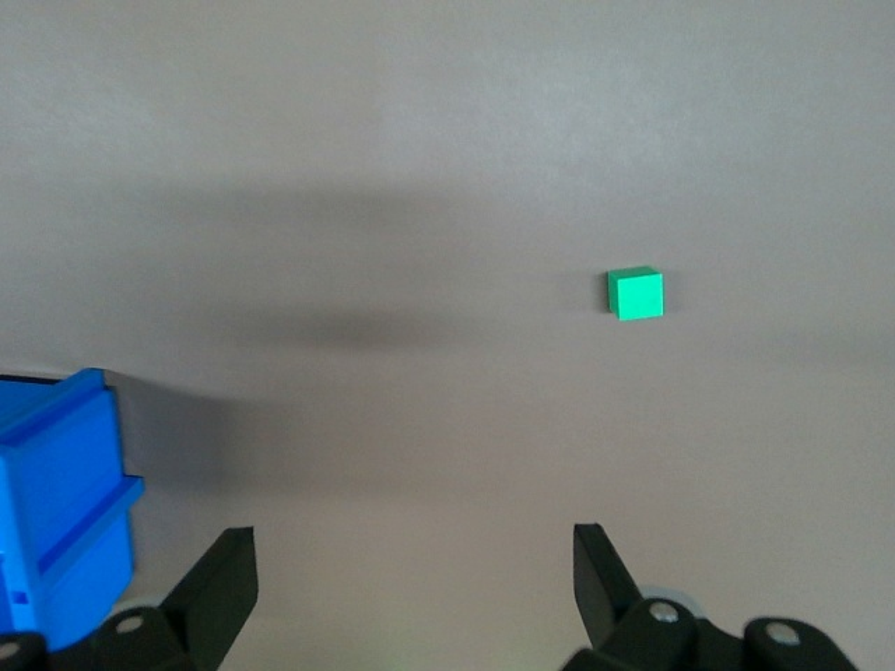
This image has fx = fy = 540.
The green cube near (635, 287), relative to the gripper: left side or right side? Right
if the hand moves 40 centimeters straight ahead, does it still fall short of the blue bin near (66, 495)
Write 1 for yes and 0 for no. 0
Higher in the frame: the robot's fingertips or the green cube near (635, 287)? The green cube near (635, 287)
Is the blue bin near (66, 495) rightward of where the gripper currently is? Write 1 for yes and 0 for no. 0
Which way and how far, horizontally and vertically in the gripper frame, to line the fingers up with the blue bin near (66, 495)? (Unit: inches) 12.3 inches to the left, 4.2 inches down
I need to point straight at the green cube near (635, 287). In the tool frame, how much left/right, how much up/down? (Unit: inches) 6.3 inches to the right, 2.7 inches up
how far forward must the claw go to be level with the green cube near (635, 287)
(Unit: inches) 10.8 inches
